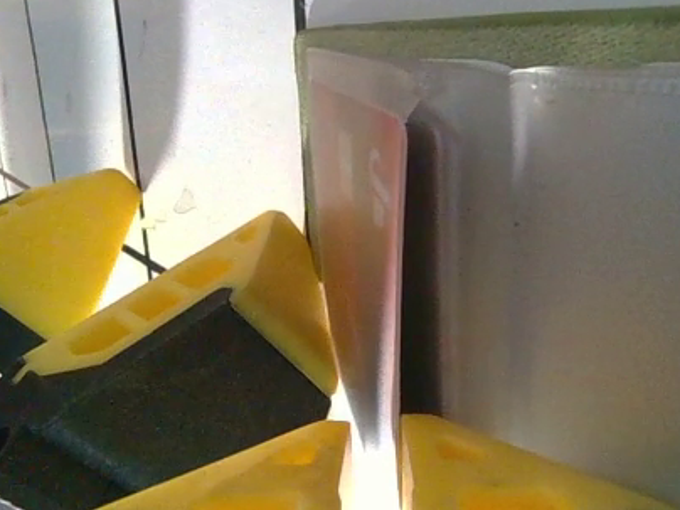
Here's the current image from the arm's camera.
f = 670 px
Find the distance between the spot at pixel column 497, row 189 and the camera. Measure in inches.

3.8

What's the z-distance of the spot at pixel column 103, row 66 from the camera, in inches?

9.1

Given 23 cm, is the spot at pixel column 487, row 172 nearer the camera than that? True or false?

True

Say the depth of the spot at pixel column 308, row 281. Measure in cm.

14.5

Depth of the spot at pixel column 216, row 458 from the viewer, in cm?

12.1

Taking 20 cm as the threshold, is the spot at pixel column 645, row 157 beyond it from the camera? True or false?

False

